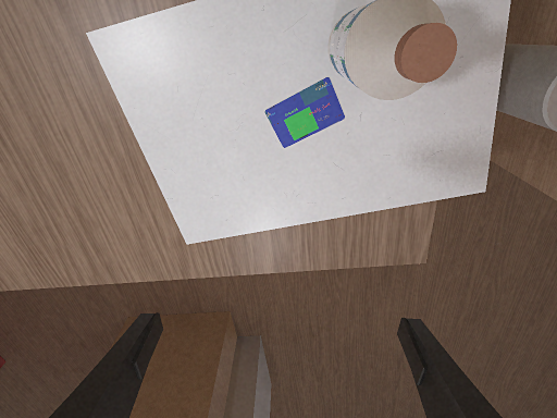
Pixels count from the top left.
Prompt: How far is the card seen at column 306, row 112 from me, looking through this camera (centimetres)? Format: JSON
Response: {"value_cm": 36.4}

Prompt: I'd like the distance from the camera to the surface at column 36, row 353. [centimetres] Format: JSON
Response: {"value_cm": 184.6}

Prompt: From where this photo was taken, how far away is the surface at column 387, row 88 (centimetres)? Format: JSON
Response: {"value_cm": 21.2}

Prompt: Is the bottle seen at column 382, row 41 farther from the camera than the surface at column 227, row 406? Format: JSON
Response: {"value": false}

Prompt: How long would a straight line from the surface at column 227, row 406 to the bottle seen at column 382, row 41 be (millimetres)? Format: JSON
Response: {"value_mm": 1607}

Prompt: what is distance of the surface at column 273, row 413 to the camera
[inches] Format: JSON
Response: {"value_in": 84.0}

